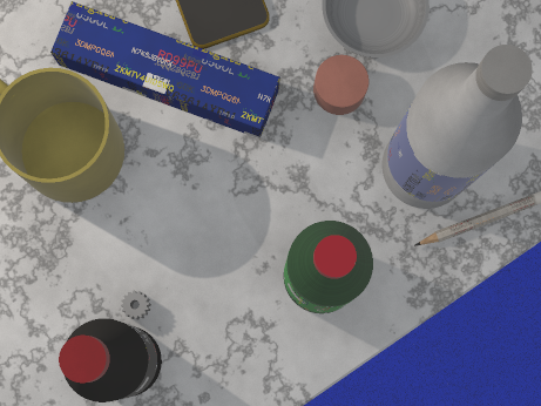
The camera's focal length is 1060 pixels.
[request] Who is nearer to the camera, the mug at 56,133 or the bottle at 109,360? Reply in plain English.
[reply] The bottle, I think.
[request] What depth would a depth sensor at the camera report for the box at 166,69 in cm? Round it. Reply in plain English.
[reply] It's about 89 centimetres away.
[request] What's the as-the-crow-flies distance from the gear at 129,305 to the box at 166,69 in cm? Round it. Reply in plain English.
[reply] They're about 20 centimetres apart.
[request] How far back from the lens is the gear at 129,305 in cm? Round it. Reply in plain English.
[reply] It's roughly 88 centimetres from the lens.
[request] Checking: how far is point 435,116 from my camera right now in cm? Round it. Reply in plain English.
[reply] The camera is 72 centimetres from point 435,116.
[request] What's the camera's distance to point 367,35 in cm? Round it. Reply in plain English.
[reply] Close to 94 centimetres.
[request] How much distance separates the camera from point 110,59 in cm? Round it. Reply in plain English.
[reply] About 89 centimetres from the camera.
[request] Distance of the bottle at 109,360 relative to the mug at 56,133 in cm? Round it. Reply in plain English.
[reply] Roughly 30 centimetres.
